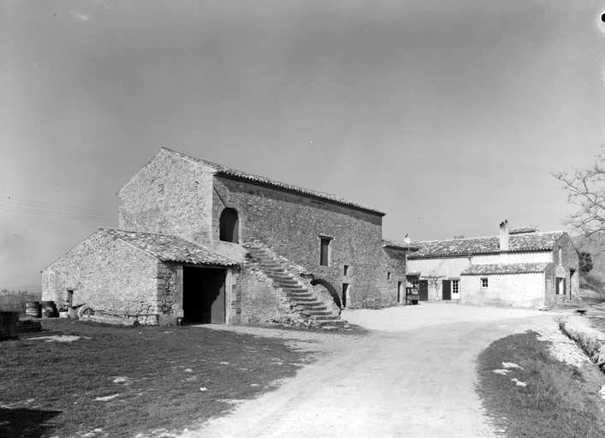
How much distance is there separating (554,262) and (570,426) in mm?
32152

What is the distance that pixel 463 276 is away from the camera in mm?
37000

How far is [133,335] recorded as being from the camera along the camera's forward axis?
13.6 metres

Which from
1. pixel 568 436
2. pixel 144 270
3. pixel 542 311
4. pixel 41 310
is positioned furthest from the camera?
pixel 542 311

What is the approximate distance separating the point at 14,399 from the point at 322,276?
21.2 m

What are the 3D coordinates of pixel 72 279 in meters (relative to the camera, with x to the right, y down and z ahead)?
(-10.16, 2.66, 20.55)

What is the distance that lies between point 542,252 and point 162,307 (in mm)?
29434

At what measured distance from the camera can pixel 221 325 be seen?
18.7m

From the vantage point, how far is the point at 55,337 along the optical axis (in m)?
11.8

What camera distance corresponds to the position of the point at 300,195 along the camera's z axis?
25.9 meters

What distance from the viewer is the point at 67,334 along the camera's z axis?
12.3 meters

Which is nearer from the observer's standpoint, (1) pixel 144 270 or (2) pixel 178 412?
(2) pixel 178 412

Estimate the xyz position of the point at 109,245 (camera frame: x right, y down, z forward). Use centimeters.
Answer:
(-775, 105, 1873)

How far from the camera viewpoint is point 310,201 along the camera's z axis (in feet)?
87.3

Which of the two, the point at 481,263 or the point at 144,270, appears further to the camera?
the point at 481,263

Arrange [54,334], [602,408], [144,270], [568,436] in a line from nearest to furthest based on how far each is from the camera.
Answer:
[568,436], [602,408], [54,334], [144,270]

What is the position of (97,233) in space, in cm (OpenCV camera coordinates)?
(-862, 63, 1953)

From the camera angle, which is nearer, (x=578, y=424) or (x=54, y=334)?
(x=578, y=424)

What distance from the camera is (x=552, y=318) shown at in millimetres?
25469

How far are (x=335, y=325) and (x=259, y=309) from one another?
3431mm

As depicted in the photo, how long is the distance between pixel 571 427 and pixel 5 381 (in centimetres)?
866

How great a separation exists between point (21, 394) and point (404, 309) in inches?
1065

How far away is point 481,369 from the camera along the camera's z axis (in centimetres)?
1026
